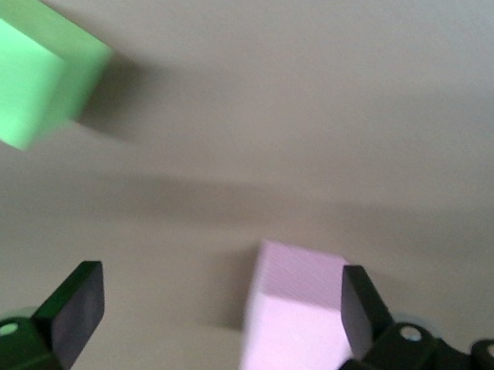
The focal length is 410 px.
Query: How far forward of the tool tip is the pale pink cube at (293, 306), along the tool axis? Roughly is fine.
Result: Approximately 7 cm
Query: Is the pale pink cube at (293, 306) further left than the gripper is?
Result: No
